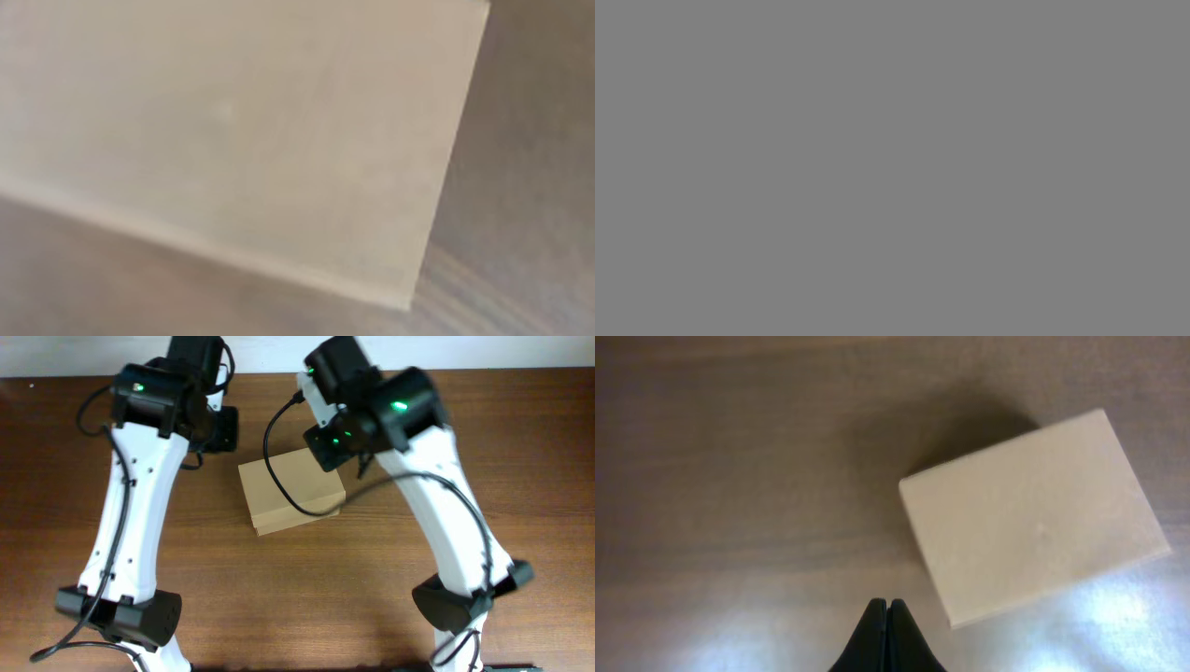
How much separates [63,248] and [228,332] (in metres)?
0.105

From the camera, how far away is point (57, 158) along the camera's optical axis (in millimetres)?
289

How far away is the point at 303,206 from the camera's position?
0.951 feet

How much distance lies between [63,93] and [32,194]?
1.69 inches

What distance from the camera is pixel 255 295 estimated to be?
396 millimetres

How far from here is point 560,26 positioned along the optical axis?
1.263ft

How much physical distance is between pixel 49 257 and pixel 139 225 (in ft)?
0.431

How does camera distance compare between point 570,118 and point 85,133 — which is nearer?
point 85,133

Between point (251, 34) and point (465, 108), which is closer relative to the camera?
point (251, 34)

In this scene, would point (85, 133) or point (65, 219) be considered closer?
point (85, 133)

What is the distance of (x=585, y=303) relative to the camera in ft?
1.293

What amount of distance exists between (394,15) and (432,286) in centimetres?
17.9

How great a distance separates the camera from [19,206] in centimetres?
39.5

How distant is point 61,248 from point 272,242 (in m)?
0.162

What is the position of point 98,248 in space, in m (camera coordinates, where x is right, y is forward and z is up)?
(-0.112, 0.395, -0.045)

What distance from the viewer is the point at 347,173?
28.9 cm

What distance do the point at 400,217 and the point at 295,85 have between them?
0.072 metres

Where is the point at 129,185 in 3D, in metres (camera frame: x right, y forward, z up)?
(-0.069, 0.290, -0.007)

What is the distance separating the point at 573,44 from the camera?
386 mm

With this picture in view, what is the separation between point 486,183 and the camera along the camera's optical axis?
0.391 m

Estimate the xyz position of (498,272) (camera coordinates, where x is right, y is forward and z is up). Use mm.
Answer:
(120, 394, -62)
